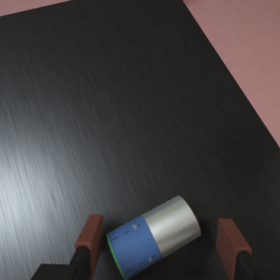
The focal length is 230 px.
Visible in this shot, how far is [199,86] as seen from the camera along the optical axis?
0.771ft

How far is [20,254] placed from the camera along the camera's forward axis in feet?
0.57

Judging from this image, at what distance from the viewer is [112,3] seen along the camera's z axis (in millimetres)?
272

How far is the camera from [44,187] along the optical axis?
7.56 inches

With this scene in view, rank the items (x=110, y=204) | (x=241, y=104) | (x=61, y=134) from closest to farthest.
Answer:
(x=110, y=204) → (x=61, y=134) → (x=241, y=104)

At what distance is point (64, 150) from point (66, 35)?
0.13 meters

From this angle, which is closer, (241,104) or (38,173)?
(38,173)

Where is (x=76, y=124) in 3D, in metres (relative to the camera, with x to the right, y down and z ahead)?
(-0.059, -0.015, 0.214)

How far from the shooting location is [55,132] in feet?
0.69

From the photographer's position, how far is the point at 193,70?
24.2 centimetres

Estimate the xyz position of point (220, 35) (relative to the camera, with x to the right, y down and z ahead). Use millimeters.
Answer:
(530, -690, 1472)

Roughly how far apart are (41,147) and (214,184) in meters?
0.16

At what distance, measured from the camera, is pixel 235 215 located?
0.19 meters

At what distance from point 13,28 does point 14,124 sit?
0.377 feet

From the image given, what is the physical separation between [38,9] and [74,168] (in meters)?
0.19

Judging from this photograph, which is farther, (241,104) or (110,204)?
(241,104)

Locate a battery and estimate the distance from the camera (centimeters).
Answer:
[153, 236], 15.1 centimeters

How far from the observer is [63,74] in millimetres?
232
